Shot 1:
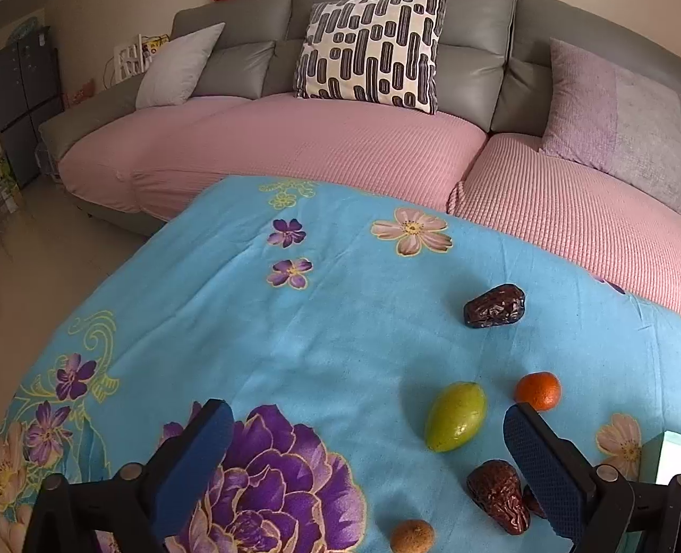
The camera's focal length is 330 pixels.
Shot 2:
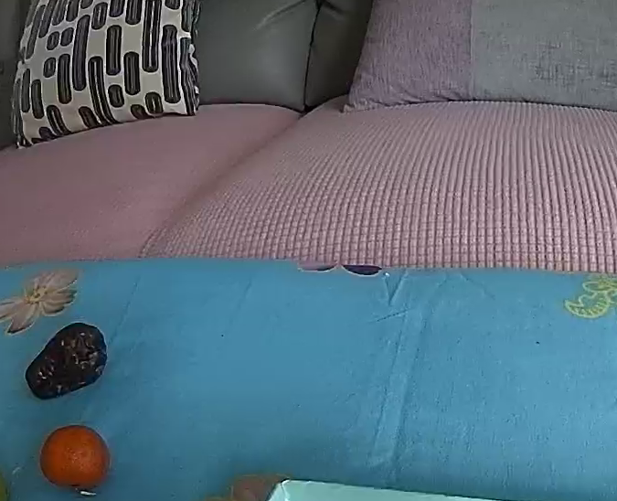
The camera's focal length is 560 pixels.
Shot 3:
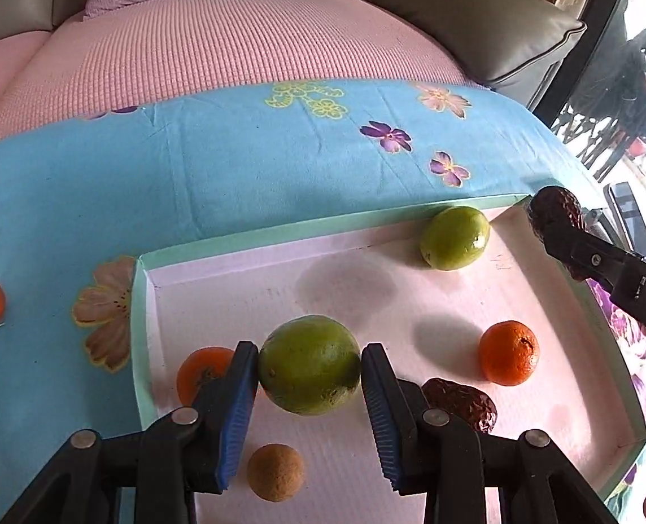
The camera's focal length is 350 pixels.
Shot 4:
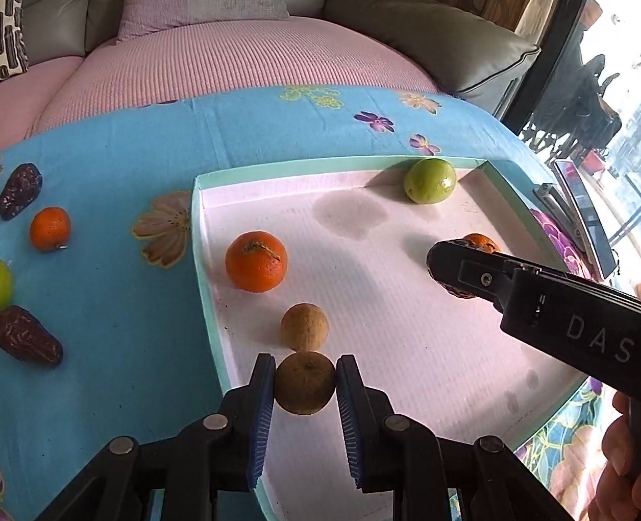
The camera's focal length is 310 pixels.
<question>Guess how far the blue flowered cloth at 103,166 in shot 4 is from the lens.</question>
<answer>Approx. 23.0cm</answer>
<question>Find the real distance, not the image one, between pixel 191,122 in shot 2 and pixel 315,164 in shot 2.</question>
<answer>Approx. 35.5cm</answer>
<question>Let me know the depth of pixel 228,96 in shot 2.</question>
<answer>Approx. 96.8cm</answer>
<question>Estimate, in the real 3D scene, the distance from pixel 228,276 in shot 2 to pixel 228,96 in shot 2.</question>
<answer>Approx. 65.6cm</answer>
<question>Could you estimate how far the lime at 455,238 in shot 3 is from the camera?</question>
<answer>Approx. 20.1cm</answer>
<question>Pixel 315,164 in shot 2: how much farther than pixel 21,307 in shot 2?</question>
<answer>Approx. 14.8cm</answer>
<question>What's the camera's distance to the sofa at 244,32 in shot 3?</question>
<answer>Approx. 37.8cm</answer>
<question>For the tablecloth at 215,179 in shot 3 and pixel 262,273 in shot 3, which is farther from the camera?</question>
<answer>The tablecloth at 215,179 in shot 3</answer>
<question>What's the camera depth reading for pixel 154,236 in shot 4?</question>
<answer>Approx. 20.0cm</answer>
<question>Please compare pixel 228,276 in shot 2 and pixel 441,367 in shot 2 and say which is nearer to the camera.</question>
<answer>Pixel 441,367 in shot 2</answer>
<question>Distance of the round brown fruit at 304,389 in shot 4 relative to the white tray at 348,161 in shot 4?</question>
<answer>Approx. 18.3cm</answer>
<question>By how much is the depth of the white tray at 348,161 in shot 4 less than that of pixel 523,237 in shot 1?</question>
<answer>14.9cm</answer>
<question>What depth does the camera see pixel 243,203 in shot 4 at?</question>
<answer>Approx. 22.6cm</answer>
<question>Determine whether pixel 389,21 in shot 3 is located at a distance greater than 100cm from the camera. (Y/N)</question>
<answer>N</answer>
